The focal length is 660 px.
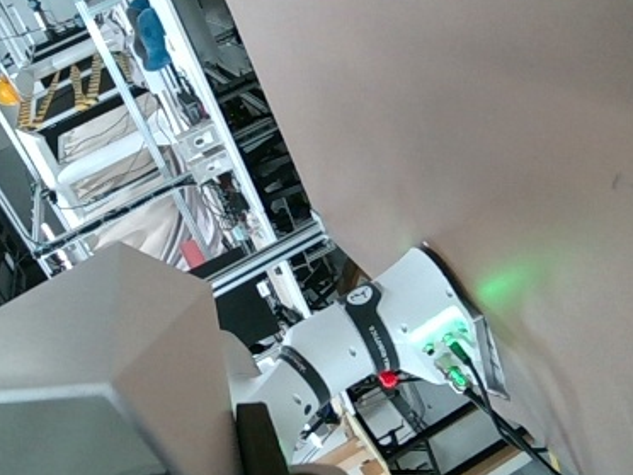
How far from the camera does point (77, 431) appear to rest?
0.601 feet

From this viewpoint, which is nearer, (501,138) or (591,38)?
(591,38)

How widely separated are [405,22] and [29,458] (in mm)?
605

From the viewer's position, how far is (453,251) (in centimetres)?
89.9

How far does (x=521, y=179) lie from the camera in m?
0.63

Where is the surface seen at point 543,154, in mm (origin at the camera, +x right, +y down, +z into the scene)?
(194, -72, 572)

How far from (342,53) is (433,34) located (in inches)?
11.15

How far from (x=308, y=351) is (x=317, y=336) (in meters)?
0.03

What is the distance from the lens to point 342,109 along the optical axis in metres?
1.04

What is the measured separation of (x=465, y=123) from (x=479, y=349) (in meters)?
0.40

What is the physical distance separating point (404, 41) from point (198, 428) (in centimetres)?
63.2

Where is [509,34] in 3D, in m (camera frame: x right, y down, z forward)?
(0.154, -0.162, 0.526)

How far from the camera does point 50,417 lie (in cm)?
18.1

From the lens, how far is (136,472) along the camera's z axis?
0.17 m

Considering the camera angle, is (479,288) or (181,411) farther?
(479,288)

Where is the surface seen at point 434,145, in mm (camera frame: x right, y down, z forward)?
(138, -109, 780)

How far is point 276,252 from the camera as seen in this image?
182.5 cm

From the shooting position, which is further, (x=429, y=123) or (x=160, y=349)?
(x=429, y=123)

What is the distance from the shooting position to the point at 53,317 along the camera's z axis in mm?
171

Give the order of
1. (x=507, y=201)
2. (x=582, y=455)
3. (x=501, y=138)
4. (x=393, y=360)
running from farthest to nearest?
1. (x=393, y=360)
2. (x=582, y=455)
3. (x=507, y=201)
4. (x=501, y=138)

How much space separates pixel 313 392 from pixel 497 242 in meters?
0.35

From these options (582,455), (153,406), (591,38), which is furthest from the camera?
(582,455)

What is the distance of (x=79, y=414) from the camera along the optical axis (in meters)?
0.18
